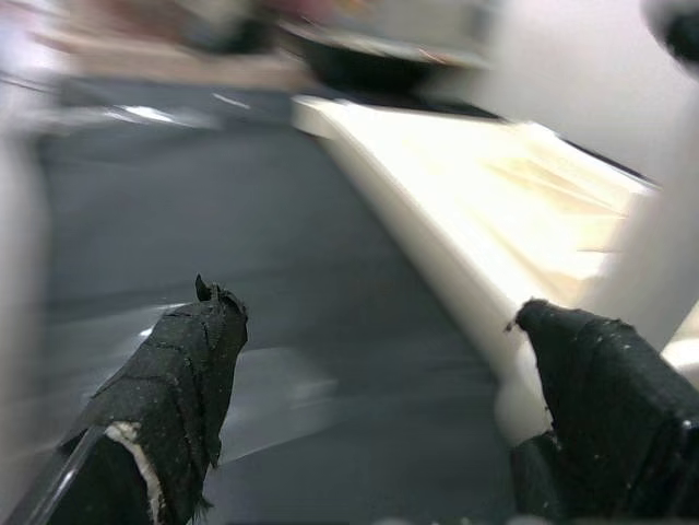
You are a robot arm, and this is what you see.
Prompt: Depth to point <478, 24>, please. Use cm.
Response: It's about 89.0 cm away.

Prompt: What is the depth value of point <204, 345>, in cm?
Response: Point <204, 345> sits about 7.9 cm away.

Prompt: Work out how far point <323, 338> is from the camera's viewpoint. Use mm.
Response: Estimated at 246 mm.

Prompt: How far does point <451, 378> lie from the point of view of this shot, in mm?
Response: Roughly 236 mm from the viewpoint.

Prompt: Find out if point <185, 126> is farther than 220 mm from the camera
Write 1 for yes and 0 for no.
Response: 1

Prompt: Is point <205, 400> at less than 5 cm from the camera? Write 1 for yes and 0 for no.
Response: 0

